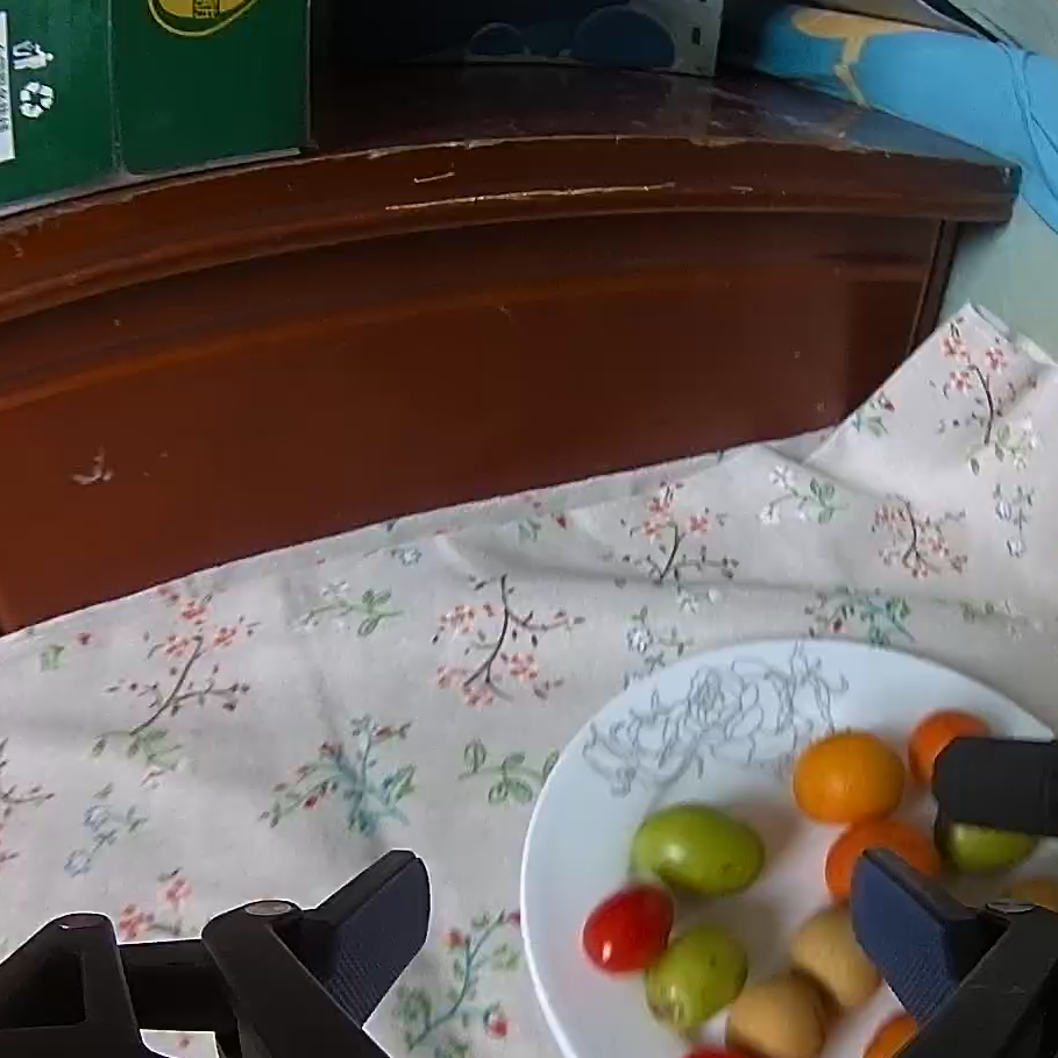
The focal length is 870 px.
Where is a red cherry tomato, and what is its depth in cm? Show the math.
Location: (626, 929)
Edges: (593, 966), (666, 893)
Size in the image = √((666 - 593)² + (966 - 893)²) = 103 px
Actual size ≈ 2.7 cm
Distance from the camera = focal length × actual size / size in the image = 870 × 2.7 / 103 = 22.8 cm
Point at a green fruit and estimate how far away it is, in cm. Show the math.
Location: (700, 851)
Edges: (638, 828), (760, 872)
Size in the image = √((760 - 638)² + (872 - 828)²) = 130 px
Actual size ≈ 3.7 cm
Distance from the camera = focal length × actual size / size in the image = 870 × 3.7 / 130 = 24.8 cm
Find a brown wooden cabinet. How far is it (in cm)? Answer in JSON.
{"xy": [431, 352], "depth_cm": 29.4}
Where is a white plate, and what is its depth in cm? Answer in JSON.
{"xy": [548, 873], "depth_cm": 23.6}
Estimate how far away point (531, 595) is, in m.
0.32
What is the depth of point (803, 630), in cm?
32.9
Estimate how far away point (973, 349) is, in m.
0.34
